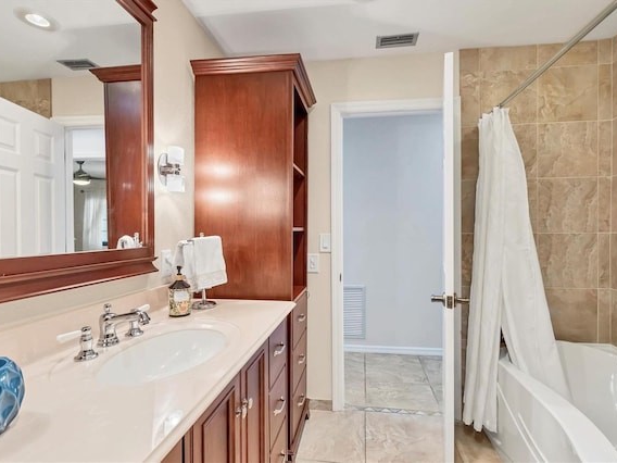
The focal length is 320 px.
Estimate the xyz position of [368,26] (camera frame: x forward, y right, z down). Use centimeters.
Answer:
(187, 35, -120)

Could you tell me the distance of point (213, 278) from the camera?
1532mm

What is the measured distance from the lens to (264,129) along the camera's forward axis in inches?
68.1

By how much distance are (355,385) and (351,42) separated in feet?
8.20

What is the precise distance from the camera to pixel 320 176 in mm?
2258

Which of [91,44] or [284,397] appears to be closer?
[91,44]

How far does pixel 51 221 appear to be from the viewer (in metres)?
1.00

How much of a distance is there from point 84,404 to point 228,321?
0.64 meters

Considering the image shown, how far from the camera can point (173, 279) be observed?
5.22 ft

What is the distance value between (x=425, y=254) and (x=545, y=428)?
1872 mm

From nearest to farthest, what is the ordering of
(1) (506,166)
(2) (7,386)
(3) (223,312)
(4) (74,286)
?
1. (2) (7,386)
2. (4) (74,286)
3. (3) (223,312)
4. (1) (506,166)

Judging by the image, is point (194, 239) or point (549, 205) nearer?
point (194, 239)

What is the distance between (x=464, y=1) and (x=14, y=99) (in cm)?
197

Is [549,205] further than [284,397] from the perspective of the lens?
Yes

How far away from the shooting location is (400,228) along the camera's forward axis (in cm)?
311

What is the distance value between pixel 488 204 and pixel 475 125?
61 cm

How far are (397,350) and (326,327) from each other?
1280 mm

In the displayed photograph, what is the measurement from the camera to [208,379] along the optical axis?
815mm

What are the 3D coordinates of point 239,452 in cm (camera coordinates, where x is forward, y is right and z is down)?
(104, -22, 71)

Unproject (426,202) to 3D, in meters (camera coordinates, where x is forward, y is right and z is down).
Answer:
(3.06, 1.14, -0.28)

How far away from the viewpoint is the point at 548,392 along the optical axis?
1434mm

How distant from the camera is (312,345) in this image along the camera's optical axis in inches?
89.7

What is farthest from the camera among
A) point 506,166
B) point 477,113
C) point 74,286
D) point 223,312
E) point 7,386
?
point 477,113
